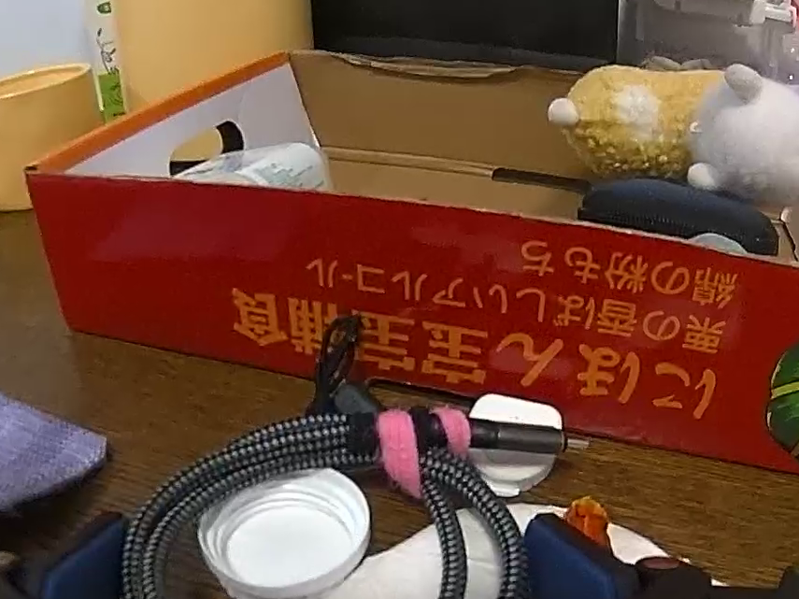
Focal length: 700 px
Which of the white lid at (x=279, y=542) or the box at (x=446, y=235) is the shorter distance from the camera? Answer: white lid
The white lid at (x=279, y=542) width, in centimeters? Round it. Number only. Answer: 4
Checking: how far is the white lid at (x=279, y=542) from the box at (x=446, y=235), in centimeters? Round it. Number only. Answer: 9
